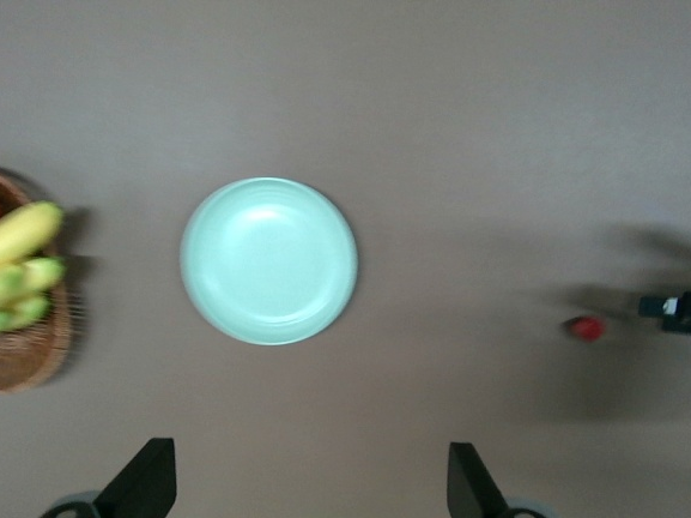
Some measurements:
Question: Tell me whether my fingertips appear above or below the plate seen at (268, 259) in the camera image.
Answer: below

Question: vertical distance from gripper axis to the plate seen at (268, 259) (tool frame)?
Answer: 6.7 centimeters up

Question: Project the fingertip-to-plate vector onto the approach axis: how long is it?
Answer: 40.2 centimeters

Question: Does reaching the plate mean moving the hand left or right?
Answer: left

